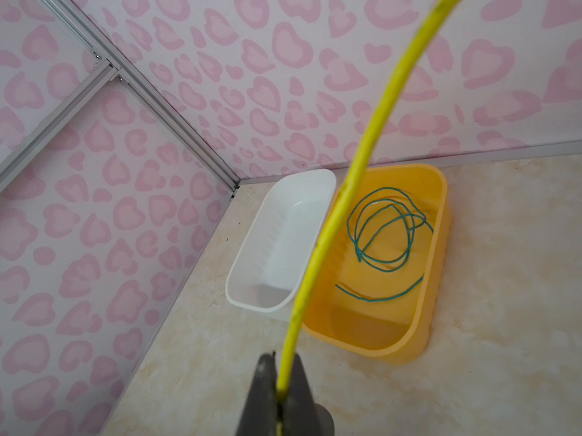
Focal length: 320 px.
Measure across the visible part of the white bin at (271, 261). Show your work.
Real size ~ 24.3 cm
Edge pixels: (254, 310), (303, 172)
Apparent size = sqrt((303 - 254)**2 + (310 - 172)**2) = 146 px
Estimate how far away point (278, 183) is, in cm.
62.5
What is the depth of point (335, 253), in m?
0.485
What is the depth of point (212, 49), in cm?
58.6
